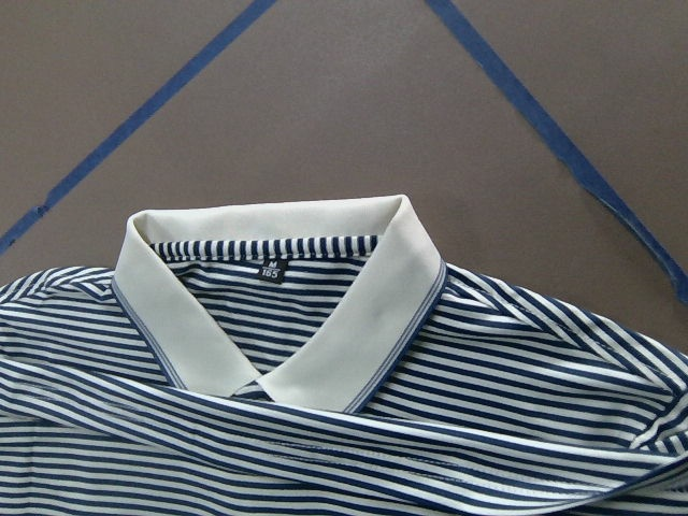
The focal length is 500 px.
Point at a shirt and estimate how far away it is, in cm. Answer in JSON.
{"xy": [281, 357], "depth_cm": 27.4}
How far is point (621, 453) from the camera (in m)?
0.215
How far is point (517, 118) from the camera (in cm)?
24.7
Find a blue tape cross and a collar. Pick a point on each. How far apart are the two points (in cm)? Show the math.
Blue tape cross: pixel (564, 149), depth ≈ 24.0 cm
Collar: pixel (338, 370), depth ≈ 26.2 cm
Difference in the image plane ≈ 15.6 cm
Depth difference = 26.2 - 24.0 = 2.2 cm
Total distance = sqrt(difference in the image plane^2 + depth difference^2) = sqrt(15.6^2 + 2.2^2) = 15.8 cm
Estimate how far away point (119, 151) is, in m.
0.305
